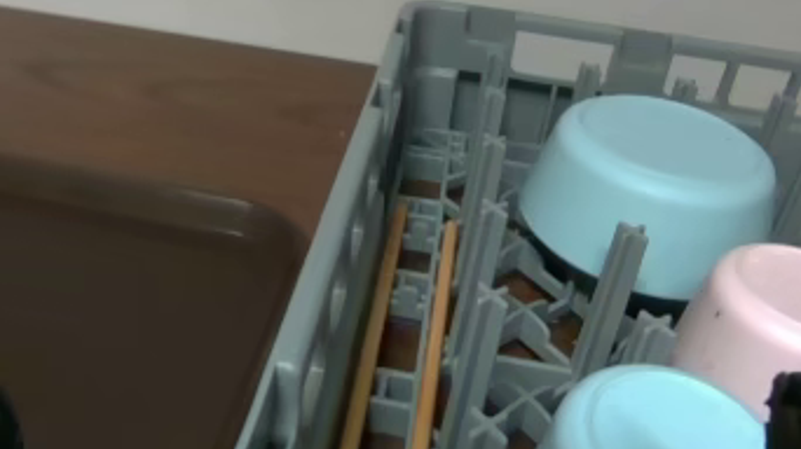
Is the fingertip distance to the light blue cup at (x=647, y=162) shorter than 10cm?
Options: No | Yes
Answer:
No
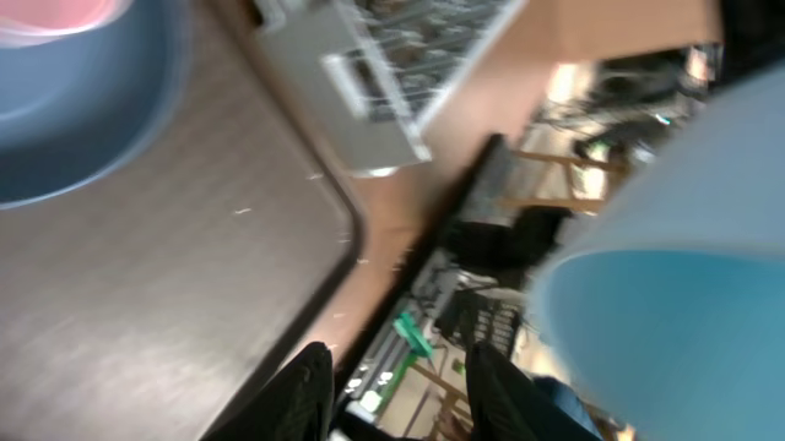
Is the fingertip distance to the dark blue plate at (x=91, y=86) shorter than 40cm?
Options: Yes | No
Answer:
Yes
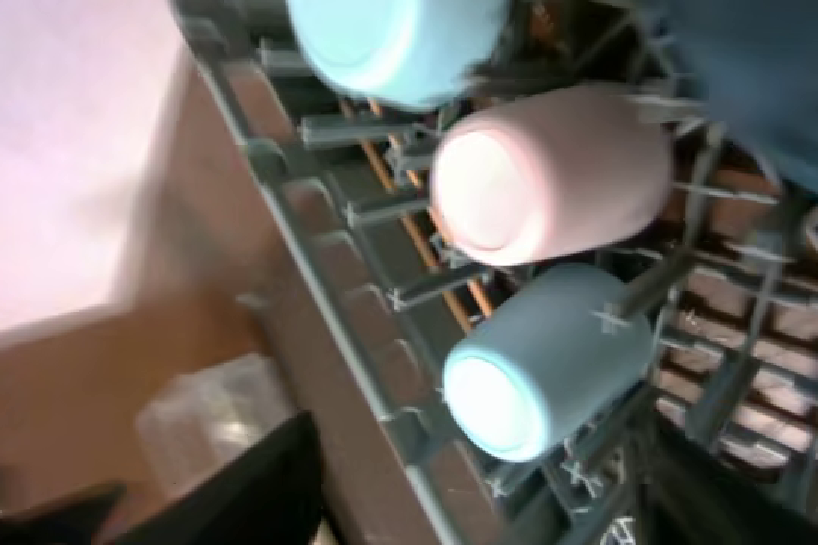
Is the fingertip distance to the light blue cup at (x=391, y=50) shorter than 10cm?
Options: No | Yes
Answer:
No
